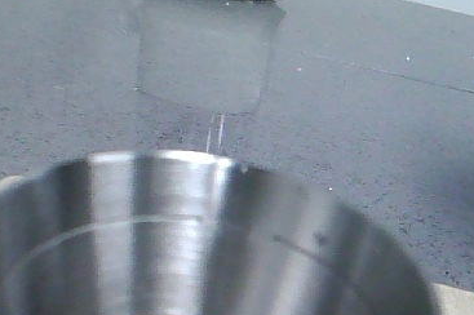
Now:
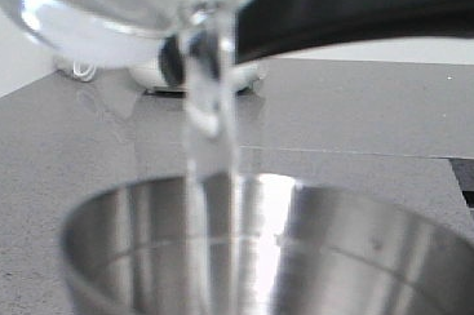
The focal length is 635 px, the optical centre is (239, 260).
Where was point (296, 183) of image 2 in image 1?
moved
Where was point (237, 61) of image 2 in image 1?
moved
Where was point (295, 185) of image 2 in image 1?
moved
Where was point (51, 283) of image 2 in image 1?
[54, 126]
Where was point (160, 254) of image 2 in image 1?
moved
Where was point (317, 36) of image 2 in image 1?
moved
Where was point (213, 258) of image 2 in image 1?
moved
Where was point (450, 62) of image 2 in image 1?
out of view
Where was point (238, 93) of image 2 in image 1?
out of view
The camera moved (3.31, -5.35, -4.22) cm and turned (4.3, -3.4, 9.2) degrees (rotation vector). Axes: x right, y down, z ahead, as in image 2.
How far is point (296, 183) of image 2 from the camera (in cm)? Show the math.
Same point in image 1: it moved, so can't triangulate
Estimated depth ≈ 16.1 cm
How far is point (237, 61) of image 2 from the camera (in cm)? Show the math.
Same point in image 1: it moved, so can't triangulate
Estimated depth ≈ 10.5 cm
